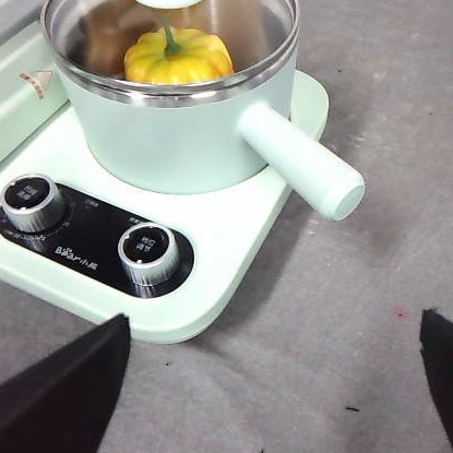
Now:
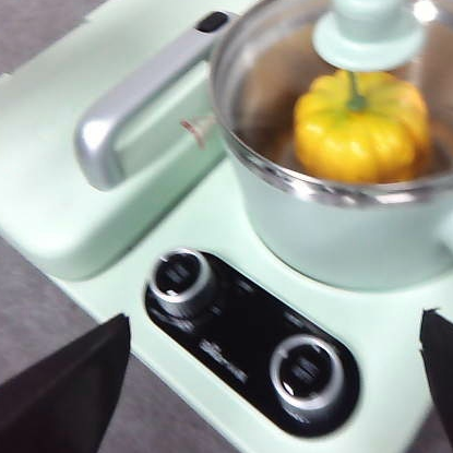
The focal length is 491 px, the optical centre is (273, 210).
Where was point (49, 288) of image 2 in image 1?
out of view
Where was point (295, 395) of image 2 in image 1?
[139, 262]
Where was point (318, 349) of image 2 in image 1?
[156, 229]
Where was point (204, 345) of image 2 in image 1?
[58, 250]
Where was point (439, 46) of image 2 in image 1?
[231, 3]
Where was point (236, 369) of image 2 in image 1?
[88, 262]
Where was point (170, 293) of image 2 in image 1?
[22, 208]
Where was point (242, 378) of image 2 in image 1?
[94, 267]
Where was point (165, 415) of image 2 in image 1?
[28, 330]
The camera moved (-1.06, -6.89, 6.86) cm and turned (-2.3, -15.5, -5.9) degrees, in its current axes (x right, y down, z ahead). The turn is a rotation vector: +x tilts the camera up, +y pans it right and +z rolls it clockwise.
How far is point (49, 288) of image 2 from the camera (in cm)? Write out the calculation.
Same point in image 1: out of view, so can't triangulate
Depth by eye ≈ 35.6 cm
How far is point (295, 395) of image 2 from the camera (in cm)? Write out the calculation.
Same point in image 1: (139, 262)
Lens distortion: small
Without the rotation = (139, 262) rotated by (2.3, 15.5, 5.9) degrees = (272, 234)
Parallax in y = 234 − 395 = -161 px
Pixels from centre = 234 − 210 = 24 px
Depth = (focal length × move down − pixels from centre × move ahead) ÷ parallax = (491 × (-6.89) − 24 × 6.86) ÷ (-161) = (-3382.99 − 164.64) ÷ (-161) = -3547.63 ÷ (-161) = 22.0 cm
